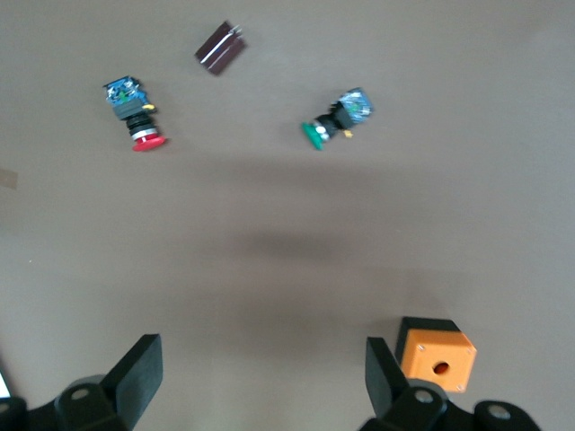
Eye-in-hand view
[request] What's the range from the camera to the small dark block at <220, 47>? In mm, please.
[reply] Roughly 375 mm
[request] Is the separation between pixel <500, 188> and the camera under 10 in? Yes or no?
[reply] No
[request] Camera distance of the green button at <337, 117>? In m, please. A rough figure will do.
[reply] Roughly 0.40 m
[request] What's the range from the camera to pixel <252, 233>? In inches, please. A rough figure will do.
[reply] Roughly 18 in
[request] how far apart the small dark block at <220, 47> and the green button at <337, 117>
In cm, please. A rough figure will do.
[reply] Roughly 15 cm
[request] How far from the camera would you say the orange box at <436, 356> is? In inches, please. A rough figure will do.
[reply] Roughly 18 in
